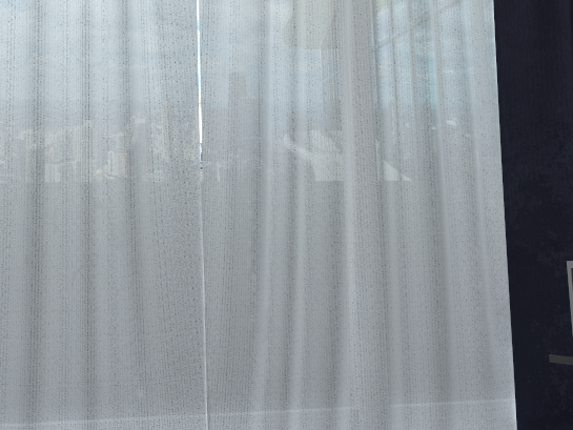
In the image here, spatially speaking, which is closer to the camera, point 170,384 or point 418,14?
point 170,384

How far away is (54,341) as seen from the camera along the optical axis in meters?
2.46

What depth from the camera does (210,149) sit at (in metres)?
2.59

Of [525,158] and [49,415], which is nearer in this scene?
[49,415]

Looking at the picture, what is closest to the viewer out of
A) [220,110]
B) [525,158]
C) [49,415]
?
[49,415]

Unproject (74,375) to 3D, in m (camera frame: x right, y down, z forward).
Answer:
(-0.56, 0.42, 2.47)

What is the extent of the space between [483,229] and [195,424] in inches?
39.7

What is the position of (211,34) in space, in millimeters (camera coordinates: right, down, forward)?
(-213, -516, 2615)

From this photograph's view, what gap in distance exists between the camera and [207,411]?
253 cm

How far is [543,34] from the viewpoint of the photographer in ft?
9.29

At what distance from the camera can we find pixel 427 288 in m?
2.68

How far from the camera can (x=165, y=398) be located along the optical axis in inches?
98.8

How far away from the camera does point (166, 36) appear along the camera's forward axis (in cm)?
259

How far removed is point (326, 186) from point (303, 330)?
41 centimetres

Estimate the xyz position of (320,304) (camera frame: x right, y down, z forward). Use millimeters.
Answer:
(93, 248, 2633)

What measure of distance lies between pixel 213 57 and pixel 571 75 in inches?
42.6

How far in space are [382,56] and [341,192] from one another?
0.44 m

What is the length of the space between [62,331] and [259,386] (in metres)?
0.55

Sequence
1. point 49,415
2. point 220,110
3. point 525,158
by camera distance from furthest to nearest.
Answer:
point 525,158 > point 220,110 > point 49,415

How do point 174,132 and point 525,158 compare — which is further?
point 525,158

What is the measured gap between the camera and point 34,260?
2.42 meters

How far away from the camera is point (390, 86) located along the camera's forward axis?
2.77 metres

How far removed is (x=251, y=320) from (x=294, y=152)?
19.0 inches
